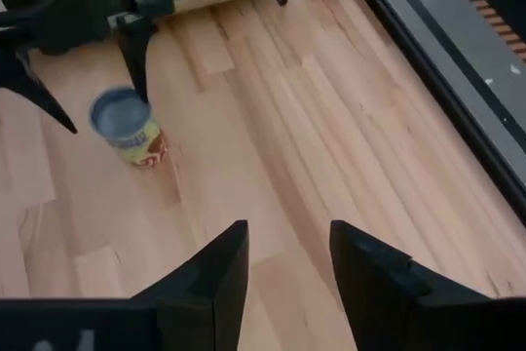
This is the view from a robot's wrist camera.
Query: Width of the can located at (124, 123) please. (in cm) Reply in plain English.
Result: Best guess: 5.8 cm.
Query: How far from the camera would you say the can located at (124, 123) is? (in cm) Reply in plain English.
Result: It's roughly 33.6 cm from the lens.
Query: Determine the length of the can located at (124, 123). (in cm) Reply in plain English.
Result: 9.9 cm.
